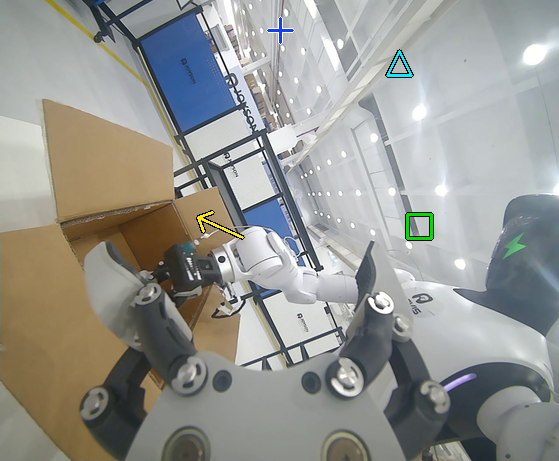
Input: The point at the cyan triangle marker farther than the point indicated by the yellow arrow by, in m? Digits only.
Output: 3.49
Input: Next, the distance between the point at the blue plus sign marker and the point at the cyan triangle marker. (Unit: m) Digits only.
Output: 2.70
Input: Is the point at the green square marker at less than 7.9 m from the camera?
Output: Yes
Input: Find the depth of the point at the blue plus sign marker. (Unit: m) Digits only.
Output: 4.47
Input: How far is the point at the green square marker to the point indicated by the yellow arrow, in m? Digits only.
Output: 5.77
